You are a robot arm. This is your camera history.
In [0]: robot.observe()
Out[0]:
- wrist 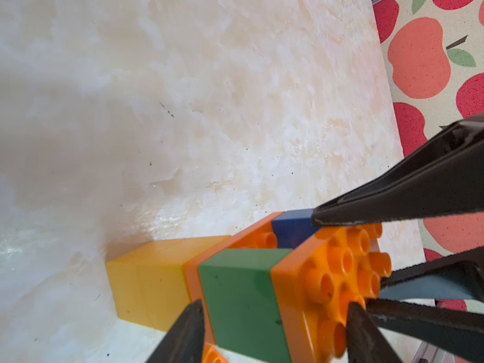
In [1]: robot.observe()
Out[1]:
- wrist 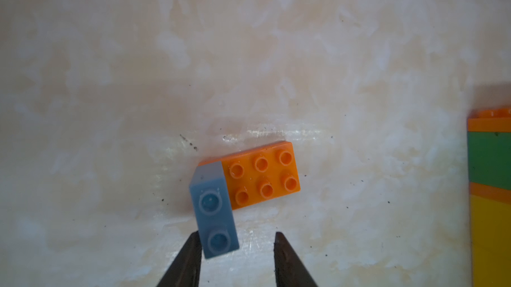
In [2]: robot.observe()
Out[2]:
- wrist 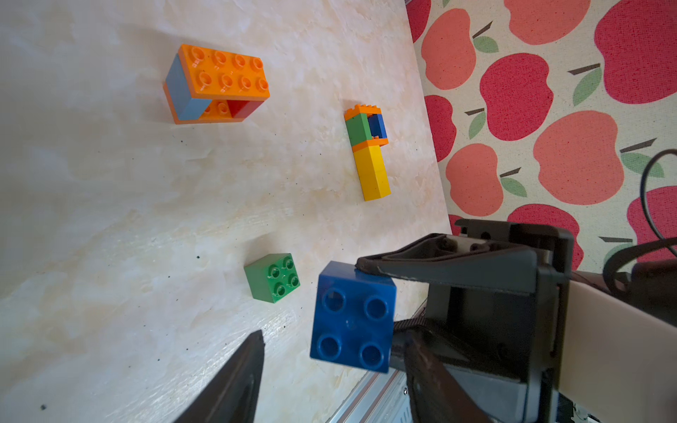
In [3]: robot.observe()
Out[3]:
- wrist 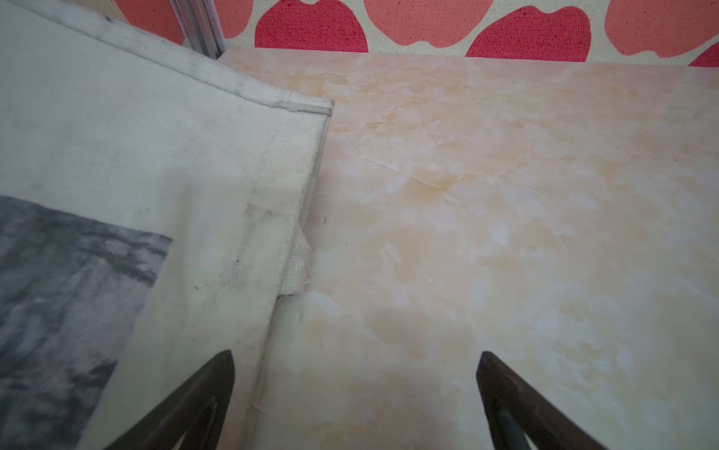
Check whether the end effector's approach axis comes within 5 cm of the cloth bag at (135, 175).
no
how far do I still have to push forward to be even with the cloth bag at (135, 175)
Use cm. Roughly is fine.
5
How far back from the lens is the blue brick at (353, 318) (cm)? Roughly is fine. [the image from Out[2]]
9
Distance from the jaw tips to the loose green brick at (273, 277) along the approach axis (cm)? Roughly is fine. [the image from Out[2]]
10
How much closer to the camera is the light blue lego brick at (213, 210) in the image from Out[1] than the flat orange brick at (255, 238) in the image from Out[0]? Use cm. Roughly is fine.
7
